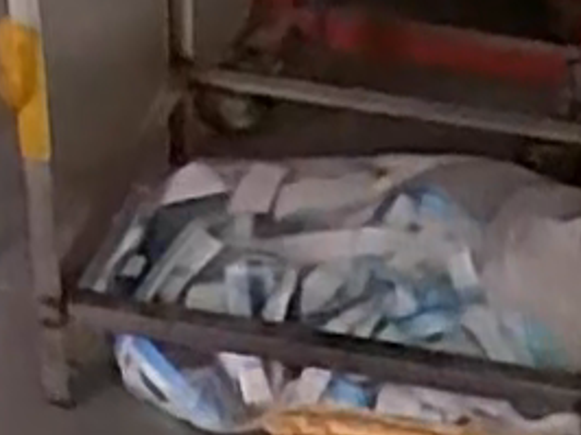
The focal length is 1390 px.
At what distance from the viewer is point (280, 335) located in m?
1.723

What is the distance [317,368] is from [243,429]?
0.137 m

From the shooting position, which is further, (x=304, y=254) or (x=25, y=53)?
(x=304, y=254)

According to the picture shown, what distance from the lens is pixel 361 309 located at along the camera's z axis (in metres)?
1.712

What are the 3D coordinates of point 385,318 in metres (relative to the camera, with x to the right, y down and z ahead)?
(0.117, 0.124, 1.717)

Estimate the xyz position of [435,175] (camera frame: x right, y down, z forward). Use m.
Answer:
(0.199, -0.057, 1.900)

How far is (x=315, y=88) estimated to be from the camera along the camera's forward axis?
202.4 cm

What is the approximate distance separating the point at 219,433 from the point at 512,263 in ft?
1.412

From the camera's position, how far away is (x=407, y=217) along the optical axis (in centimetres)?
181.1

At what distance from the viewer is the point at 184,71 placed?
6.821 ft

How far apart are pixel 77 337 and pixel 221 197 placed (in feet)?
0.889

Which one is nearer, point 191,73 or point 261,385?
point 261,385

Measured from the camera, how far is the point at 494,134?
2106 millimetres

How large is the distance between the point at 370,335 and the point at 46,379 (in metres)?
0.432

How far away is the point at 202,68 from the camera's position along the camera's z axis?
2.067 metres

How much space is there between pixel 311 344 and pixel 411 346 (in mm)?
124

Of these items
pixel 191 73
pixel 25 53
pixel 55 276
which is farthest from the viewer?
pixel 191 73

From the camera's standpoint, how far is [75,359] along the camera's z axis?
1800 millimetres

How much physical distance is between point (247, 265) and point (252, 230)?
47 millimetres

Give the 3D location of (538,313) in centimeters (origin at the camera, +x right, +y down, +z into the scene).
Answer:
(30.0, 11.6, 167.5)

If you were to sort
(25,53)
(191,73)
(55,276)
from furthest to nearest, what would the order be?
(191,73) > (55,276) > (25,53)

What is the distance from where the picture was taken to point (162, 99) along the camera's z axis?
6.951ft
